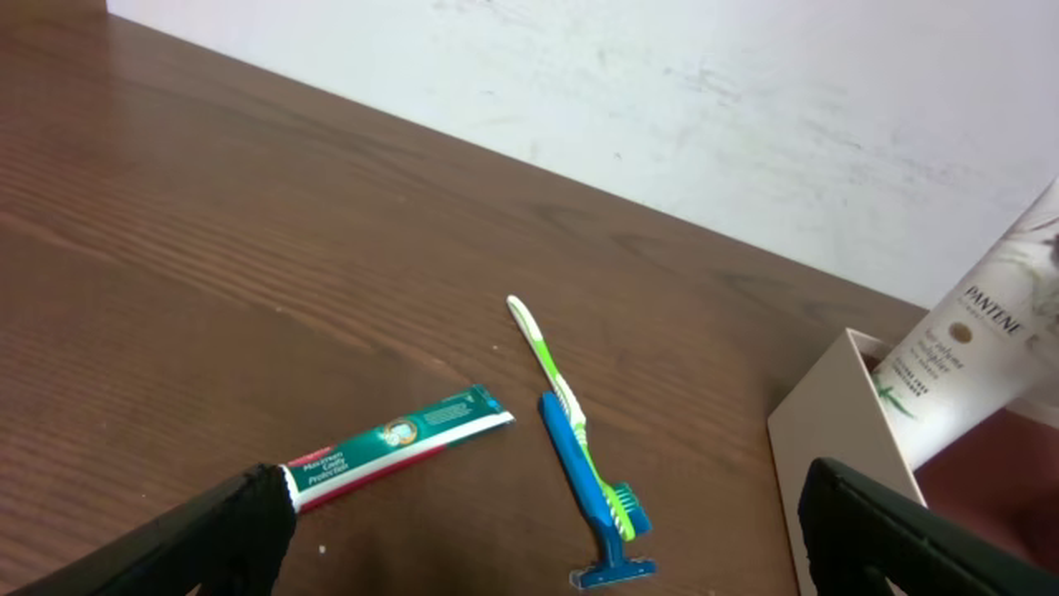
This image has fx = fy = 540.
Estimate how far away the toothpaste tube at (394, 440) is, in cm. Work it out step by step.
Real size ≈ 2.1 cm
Endpoints: (387, 425), (405, 466)
Size in pixels = √((405 − 387)² + (466 − 425)²) = 45 px
Depth = focal length × real size ÷ size in pixels = 540 × 2.1 ÷ 45 = 25.2 cm
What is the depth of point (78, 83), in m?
0.45
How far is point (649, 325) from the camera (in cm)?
42.9
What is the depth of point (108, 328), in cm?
27.6
